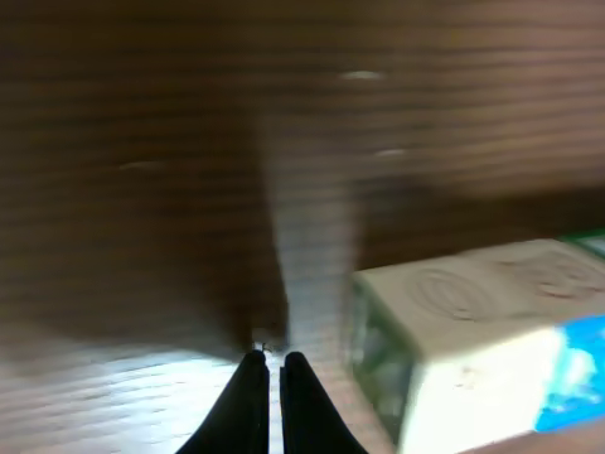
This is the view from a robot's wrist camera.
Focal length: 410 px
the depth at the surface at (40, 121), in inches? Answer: The camera is 2.6 in from the surface at (40, 121).
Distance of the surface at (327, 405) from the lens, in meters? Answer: 0.068 m from the camera.
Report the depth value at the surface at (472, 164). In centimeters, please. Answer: Close to 9.7 cm.
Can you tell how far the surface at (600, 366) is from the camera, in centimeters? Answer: The surface at (600, 366) sits about 8.8 cm away.
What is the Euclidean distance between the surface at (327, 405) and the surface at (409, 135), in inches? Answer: Roughly 2.2 in in a straight line.
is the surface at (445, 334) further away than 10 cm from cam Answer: No
